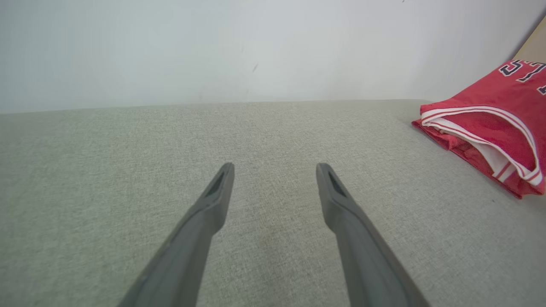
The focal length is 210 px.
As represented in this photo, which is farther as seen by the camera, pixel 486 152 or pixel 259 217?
pixel 486 152

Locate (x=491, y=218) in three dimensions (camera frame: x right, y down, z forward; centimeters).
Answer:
(23.1, 7.5, 20.5)

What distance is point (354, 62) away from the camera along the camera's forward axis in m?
0.575

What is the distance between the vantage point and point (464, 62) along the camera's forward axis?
79.8 cm

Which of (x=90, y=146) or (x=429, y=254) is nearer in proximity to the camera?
(x=429, y=254)

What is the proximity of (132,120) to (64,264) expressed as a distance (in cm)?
16.5

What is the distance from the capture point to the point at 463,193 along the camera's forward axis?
228 millimetres

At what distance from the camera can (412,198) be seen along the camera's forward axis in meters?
0.202

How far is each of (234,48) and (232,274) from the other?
415mm

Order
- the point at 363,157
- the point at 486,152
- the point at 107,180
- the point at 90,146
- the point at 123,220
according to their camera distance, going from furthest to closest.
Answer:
the point at 486,152
the point at 363,157
the point at 90,146
the point at 107,180
the point at 123,220

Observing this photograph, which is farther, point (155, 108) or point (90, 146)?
point (155, 108)

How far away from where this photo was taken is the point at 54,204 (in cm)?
13.4

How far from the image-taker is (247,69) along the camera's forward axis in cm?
46.3

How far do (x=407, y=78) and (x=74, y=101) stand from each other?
920 mm

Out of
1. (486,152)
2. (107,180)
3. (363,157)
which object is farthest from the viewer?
(486,152)

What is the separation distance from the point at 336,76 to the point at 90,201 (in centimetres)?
58.8

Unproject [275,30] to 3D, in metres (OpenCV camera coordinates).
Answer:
(0.007, -0.250, 0.434)

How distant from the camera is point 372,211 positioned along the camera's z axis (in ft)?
0.586

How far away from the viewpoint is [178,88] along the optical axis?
16.76 inches

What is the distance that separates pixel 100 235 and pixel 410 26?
0.792 m

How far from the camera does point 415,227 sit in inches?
6.89

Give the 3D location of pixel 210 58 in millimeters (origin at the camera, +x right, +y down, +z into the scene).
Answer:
(-125, -181, 415)

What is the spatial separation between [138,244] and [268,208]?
3.48 inches
